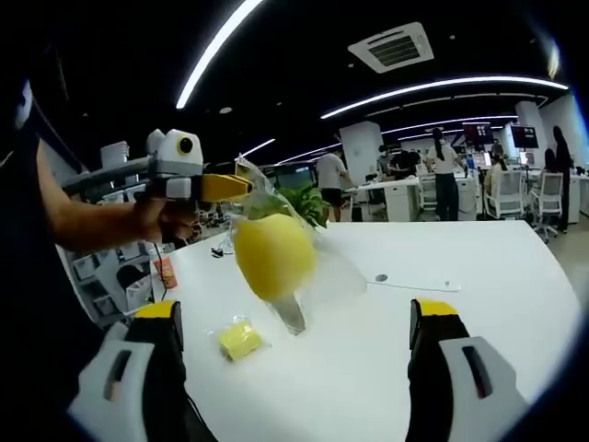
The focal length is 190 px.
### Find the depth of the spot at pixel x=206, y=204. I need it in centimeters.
Estimated at 21.3 cm.

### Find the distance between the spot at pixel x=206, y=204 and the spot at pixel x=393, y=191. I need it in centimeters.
Estimated: 305.4 cm.

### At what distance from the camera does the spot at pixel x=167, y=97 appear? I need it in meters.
The camera is 2.002 m from the spot at pixel x=167, y=97.

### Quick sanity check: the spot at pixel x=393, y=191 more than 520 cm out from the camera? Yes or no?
no

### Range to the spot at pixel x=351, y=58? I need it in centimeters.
The spot at pixel x=351, y=58 sits about 203.5 cm away.

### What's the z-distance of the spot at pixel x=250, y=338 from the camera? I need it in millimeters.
357 mm or so.

